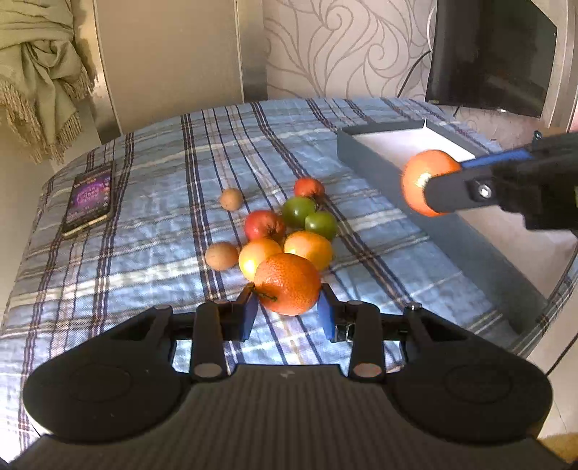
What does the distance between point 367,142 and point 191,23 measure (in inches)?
16.84

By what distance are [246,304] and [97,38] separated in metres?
0.600

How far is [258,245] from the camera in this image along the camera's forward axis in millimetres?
203

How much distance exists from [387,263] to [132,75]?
0.580 m

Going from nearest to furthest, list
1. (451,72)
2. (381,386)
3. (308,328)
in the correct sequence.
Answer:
(381,386) < (308,328) < (451,72)

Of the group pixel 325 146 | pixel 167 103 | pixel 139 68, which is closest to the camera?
pixel 325 146

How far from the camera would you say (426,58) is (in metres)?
0.634

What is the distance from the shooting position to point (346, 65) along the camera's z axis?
1.995 feet

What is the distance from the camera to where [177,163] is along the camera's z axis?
14.12 inches

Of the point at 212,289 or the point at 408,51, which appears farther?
the point at 408,51

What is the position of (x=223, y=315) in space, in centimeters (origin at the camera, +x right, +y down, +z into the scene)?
(-2.6, 3.6, 10.3)

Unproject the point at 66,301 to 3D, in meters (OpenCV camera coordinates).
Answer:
(-0.215, 0.072, 0.187)

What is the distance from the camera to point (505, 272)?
0.499 ft

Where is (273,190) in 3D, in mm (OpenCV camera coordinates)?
(-16, -41, 300)

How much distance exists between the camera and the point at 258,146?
0.383m

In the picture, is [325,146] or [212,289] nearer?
[212,289]

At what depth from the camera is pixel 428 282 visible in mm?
194

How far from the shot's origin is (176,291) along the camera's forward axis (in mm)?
203

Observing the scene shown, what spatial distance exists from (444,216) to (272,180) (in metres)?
0.194

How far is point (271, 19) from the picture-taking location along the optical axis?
483 millimetres

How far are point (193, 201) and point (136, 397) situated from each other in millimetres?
264

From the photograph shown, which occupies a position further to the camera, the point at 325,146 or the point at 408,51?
the point at 408,51

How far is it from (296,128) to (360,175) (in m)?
0.169
